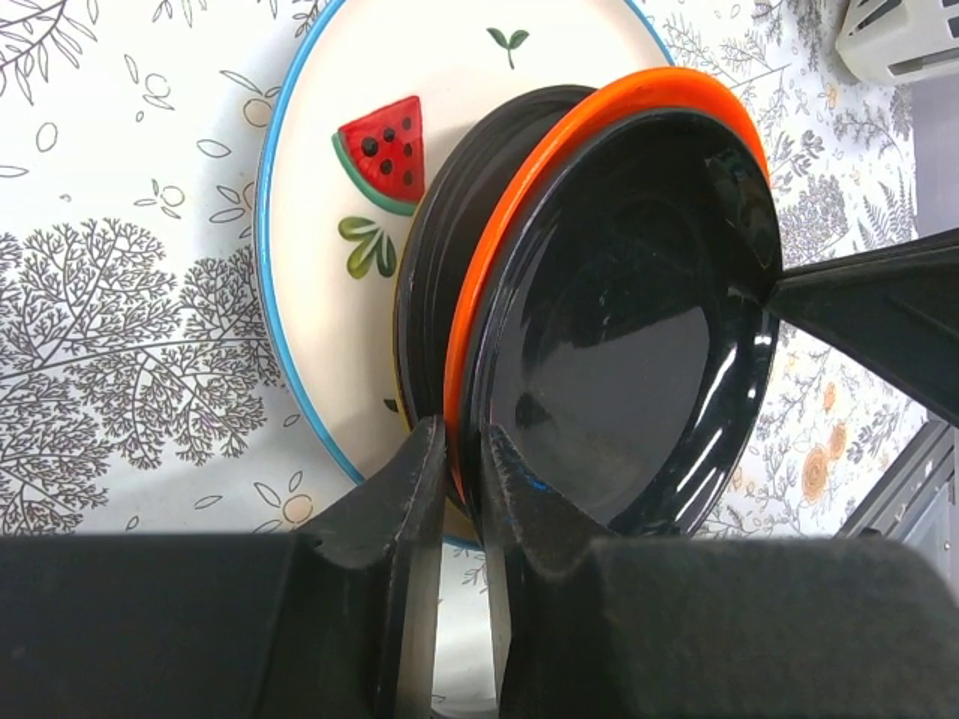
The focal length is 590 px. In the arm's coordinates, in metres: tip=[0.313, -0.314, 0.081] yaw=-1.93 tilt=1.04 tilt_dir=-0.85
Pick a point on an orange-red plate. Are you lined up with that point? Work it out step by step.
Orange-red plate: at (492, 244)
Where the gripper would land if lowered straight down: (400, 425)
Gap right in the image ≈ -0.006 m, after correcting for the viewing angle (in raw pixels, the point is right of the landing spot)
Gap up in the image ≈ 0.045 m
Image right, in the arm's axes = (cos(yaw), sin(yaw)) = (cos(-1.93), sin(-1.93)) = (-0.352, -0.936)
Image up, in the arm's axes = (-sin(yaw), cos(yaw)) = (0.936, -0.352)
Move = gap right · image right + gap up · image up = -0.006 · (-0.352, -0.936) + 0.045 · (0.936, -0.352) = (0.044, -0.010) m
New position = tip + move = (0.313, -0.314) + (0.044, -0.010) = (0.357, -0.324) m
Length of the move = √(0.044² + (-0.010)²) = 0.045 m
Lined up (within 0.02 m)? 0.045 ≥ 0.02, so no
